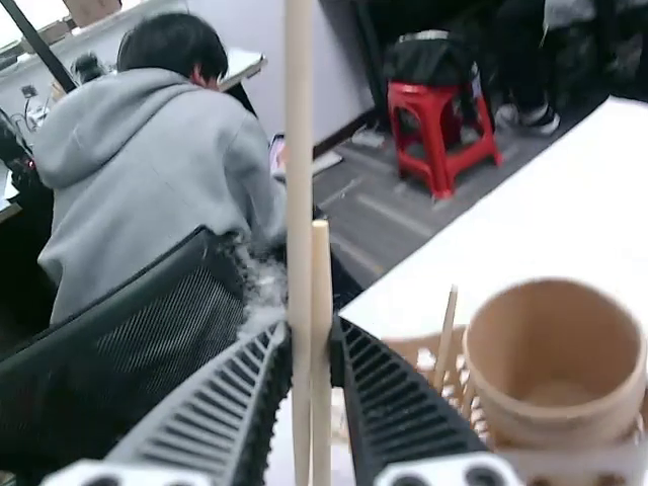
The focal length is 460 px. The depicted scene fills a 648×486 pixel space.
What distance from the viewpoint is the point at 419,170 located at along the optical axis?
1.884 m

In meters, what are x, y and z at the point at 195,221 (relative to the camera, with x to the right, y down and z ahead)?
(-0.205, -0.036, 0.731)

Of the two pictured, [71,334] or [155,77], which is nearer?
[71,334]

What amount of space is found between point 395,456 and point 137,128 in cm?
76.9

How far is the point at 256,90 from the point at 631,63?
162.0cm

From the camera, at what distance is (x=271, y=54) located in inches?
82.31

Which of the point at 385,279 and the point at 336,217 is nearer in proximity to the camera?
the point at 385,279

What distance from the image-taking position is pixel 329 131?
2395 millimetres

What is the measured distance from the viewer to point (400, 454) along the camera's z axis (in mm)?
82

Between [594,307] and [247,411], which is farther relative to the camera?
[594,307]

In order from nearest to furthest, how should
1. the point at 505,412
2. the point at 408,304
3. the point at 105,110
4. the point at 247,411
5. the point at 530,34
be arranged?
the point at 247,411
the point at 505,412
the point at 408,304
the point at 105,110
the point at 530,34

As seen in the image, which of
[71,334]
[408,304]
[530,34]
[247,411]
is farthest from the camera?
[530,34]

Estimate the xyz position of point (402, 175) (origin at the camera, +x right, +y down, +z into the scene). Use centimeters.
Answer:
(34.6, -30.0, 201.3)

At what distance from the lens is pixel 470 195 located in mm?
1741

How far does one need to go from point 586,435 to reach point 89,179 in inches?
29.72

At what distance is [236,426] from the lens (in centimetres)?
8.9

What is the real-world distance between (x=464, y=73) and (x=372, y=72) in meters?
0.652

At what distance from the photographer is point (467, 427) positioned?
88 mm

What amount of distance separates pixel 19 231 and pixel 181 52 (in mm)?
730

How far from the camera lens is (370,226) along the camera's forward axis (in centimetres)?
182.4

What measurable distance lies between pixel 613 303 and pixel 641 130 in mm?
482

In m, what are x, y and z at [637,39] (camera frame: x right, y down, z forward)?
(1.261, -0.821, 1.828)

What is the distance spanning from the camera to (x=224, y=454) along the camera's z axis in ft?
0.271
